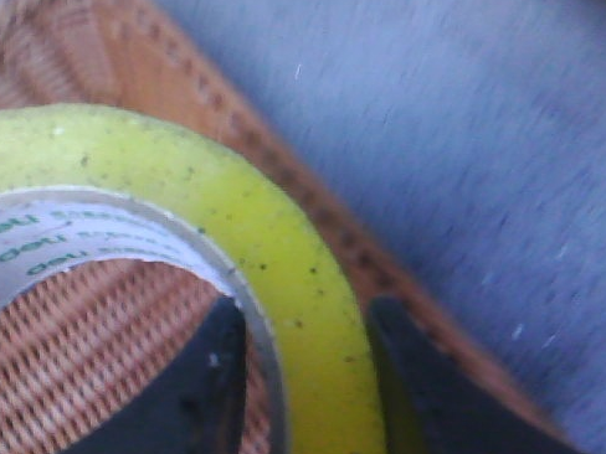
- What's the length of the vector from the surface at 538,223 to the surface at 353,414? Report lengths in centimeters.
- roughly 21.5 cm
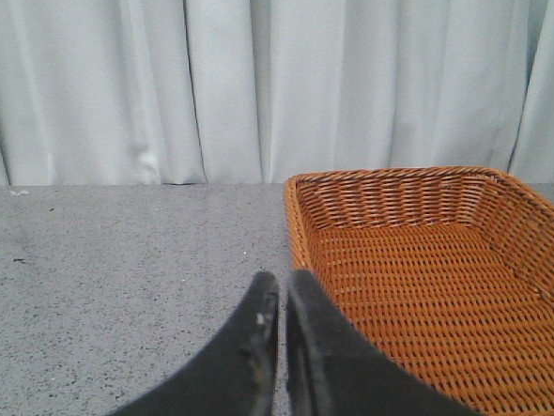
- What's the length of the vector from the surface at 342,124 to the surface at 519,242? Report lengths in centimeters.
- roughly 27.5 cm
